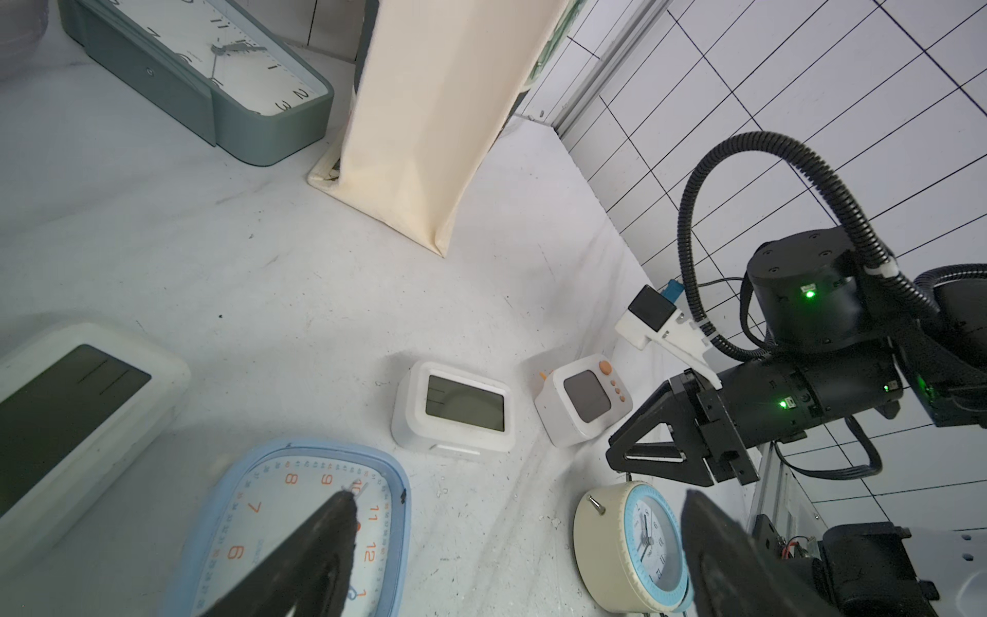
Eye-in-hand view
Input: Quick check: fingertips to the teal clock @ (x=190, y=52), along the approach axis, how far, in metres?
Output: Approximately 0.228 metres
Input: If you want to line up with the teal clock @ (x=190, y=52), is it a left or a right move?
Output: Left
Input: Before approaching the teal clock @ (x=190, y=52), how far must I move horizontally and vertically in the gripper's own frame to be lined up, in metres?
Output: 0.223 metres to the left and 0.128 metres up
